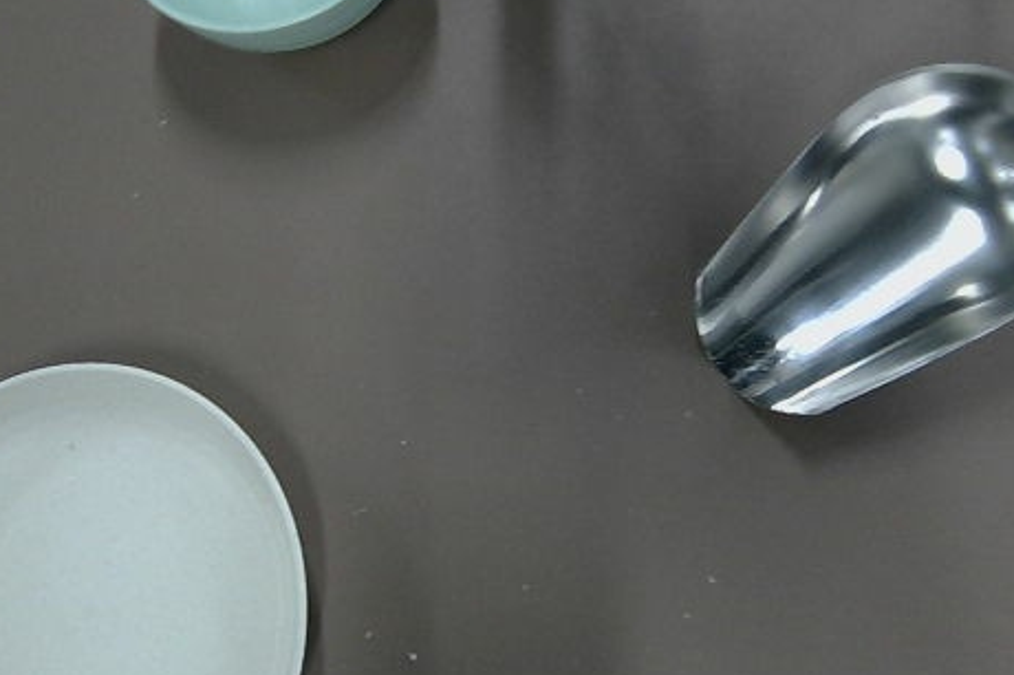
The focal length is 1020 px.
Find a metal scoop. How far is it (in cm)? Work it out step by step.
Location: (937, 208)
Edges: (893, 79), (1011, 316)
Size in pixels = √((1011 - 893)² + (316 - 79)²) = 265 px
Physical size ≈ 9.6 cm
Distance from the camera = focal length · physical size / size in pixels = 1020 · 9.6 / 265 = 37.0 cm
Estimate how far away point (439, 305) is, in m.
0.428
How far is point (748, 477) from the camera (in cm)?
39.0
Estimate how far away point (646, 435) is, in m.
0.401
